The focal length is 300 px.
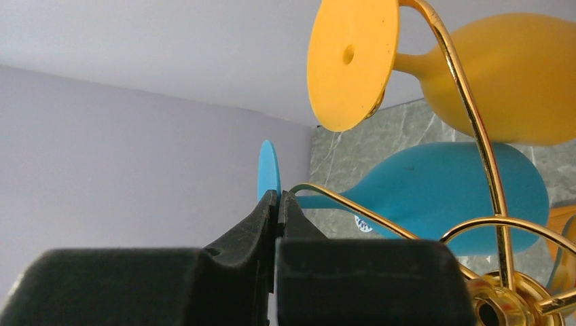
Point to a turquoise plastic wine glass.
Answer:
[448,197]

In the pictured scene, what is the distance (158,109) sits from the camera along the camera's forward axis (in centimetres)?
70.4

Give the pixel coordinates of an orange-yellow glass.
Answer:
(516, 75)

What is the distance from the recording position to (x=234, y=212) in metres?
0.773

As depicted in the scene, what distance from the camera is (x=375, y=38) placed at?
0.396 feet

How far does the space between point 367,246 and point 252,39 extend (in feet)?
1.414

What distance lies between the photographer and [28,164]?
59.1 cm

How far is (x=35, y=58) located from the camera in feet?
1.785

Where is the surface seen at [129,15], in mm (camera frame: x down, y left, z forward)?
(-195, 219, 391)

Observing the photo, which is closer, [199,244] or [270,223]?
[270,223]

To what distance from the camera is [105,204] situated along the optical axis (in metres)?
0.646

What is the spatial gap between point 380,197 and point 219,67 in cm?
44.0

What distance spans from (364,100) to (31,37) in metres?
0.593

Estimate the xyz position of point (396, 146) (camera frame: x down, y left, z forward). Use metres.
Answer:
(-0.029, -0.197, 0.563)

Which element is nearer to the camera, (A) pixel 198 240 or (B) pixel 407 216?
(B) pixel 407 216

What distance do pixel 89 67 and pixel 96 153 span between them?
18.3 cm

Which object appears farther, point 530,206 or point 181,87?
point 181,87

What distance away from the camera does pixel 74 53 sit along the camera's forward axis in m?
0.514

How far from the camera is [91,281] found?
3.2 centimetres
